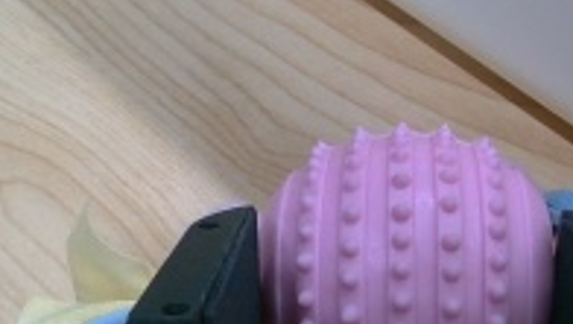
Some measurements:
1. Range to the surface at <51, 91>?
~19.7 centimetres
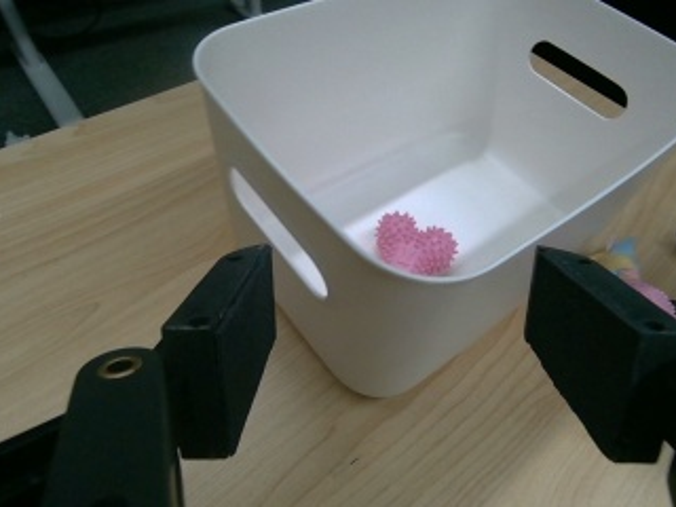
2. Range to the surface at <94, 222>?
~33.8 centimetres
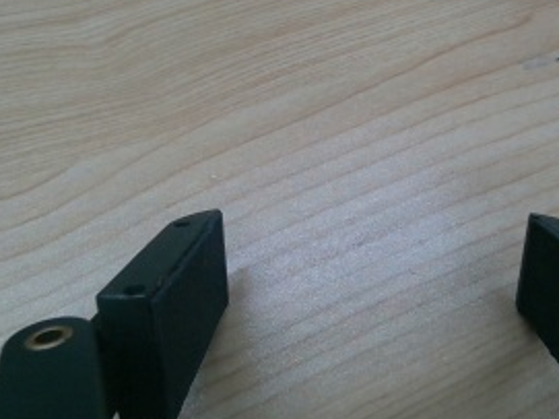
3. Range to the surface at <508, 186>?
~11.6 centimetres
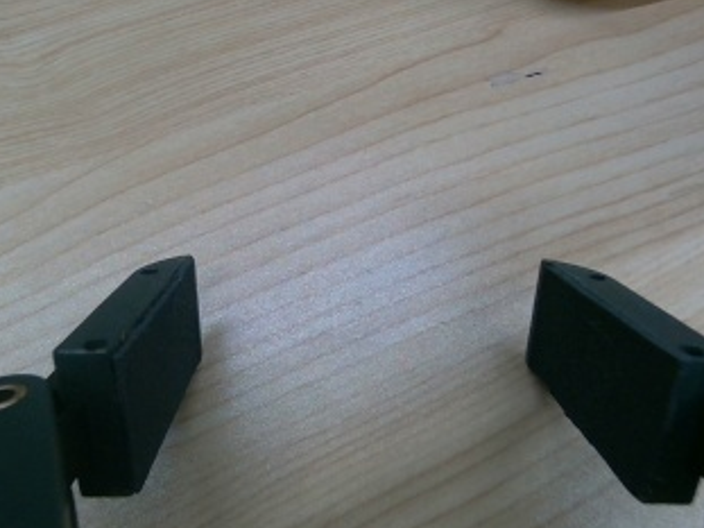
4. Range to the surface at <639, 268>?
~12.2 centimetres
